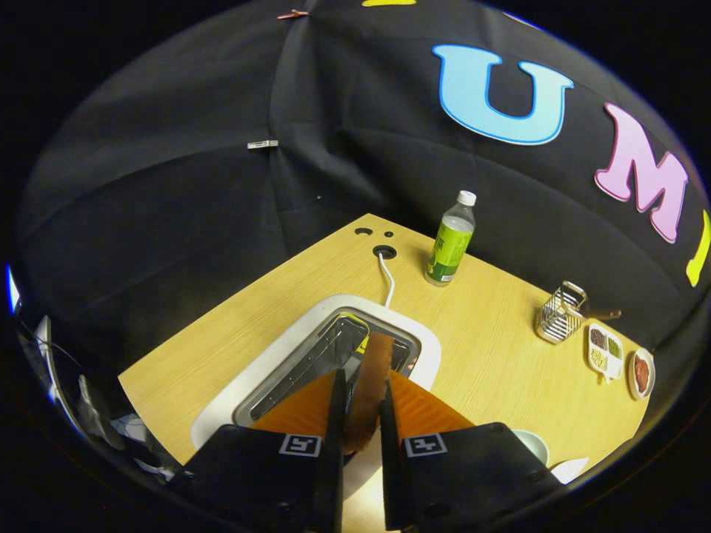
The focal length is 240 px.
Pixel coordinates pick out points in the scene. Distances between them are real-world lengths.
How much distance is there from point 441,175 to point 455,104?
0.224 metres

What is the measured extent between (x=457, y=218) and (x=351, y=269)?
0.242m

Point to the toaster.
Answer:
[331,355]

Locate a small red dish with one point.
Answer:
(641, 372)

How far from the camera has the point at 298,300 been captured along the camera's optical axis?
0.430m

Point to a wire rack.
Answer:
[560, 314]

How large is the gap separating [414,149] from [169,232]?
0.707 m

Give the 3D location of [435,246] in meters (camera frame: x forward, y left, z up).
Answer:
(0.451, -0.155, 0.046)

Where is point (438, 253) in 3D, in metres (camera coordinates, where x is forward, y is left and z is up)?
(0.445, -0.159, 0.029)

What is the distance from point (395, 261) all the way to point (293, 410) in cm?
47.4

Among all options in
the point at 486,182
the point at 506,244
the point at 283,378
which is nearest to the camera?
the point at 283,378

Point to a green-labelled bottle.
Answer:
[450, 240]

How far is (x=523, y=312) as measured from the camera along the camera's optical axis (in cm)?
42.2

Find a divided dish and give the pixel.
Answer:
(603,349)

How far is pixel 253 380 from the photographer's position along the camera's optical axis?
14.8 centimetres

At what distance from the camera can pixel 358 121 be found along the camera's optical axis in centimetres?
58.1

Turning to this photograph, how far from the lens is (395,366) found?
0.546ft

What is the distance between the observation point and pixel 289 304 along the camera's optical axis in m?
0.423

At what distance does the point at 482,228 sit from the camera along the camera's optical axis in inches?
22.34

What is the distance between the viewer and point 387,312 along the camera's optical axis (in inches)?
7.90

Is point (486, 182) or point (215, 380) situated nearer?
point (215, 380)

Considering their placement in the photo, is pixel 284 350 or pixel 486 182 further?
pixel 486 182
